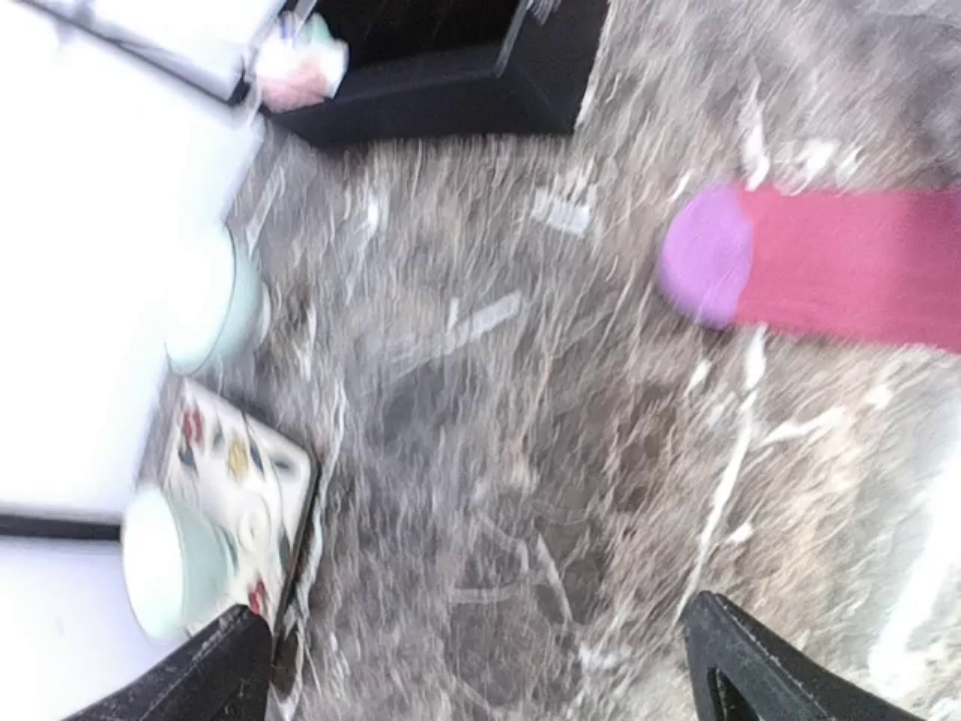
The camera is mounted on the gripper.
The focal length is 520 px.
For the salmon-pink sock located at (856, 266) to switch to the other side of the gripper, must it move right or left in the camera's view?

Left.

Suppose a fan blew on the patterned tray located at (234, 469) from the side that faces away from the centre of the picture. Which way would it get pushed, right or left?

Right.

